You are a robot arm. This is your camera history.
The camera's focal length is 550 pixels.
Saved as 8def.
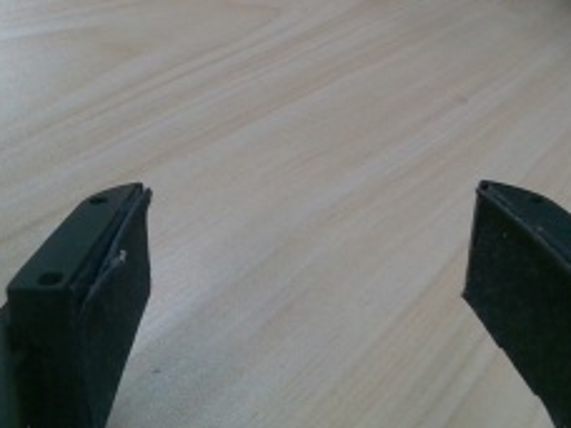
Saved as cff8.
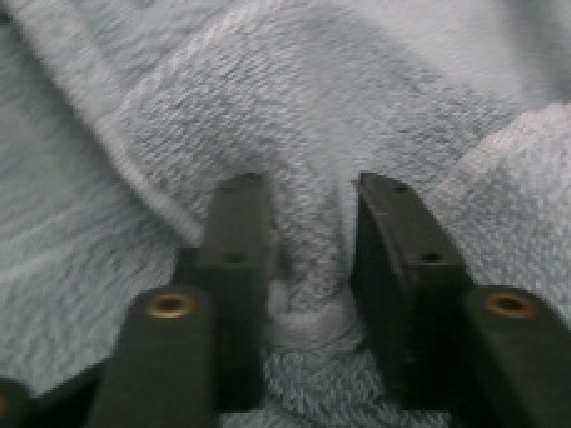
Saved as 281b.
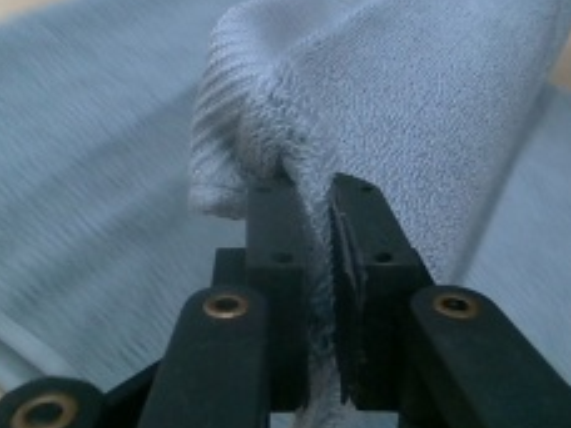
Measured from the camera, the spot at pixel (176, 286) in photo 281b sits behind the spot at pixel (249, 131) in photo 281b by 82 millimetres.
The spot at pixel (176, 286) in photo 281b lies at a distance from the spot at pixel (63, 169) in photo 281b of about 75 millimetres.
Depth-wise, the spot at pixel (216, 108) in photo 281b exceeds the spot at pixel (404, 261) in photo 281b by 50 millimetres.
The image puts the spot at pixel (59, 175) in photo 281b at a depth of 225 millimetres.
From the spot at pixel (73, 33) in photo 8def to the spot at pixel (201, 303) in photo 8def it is 118 millimetres.
